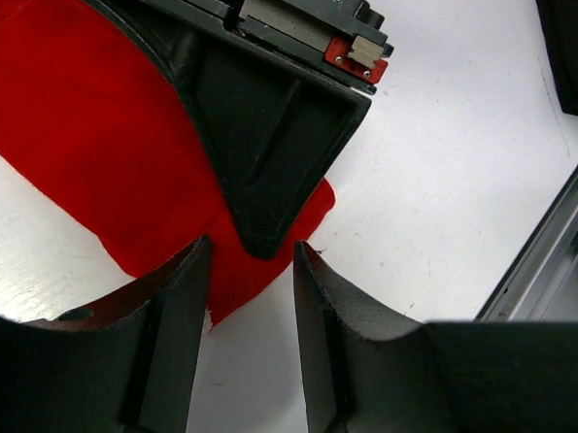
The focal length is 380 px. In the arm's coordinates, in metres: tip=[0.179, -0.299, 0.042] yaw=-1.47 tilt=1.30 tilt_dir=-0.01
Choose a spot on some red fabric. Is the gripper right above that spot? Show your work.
Red fabric: pixel (56, 88)
Where the gripper would land: (230, 264)
Gap right in the image: about -0.086 m
Gap up in the image: about 0.072 m
Image right, in the arm's axes = (cos(yaw), sin(yaw)) = (cos(-1.47), sin(-1.47)) = (0.101, -0.995)
Image up, in the arm's axes = (-sin(yaw), cos(yaw)) = (0.995, 0.101)
Move = gap right * image right + gap up * image up = -0.086 * (0.101, -0.995) + 0.072 * (0.995, 0.101) = (0.063, 0.093) m
Target = tip + move = (0.179, -0.299) + (0.063, 0.093) = (0.242, -0.206) m
Distance to move = sqrt(0.063^2 + 0.093^2) = 0.112 m
Lined up (within 0.02 m)? 0.112 >= 0.02, so no
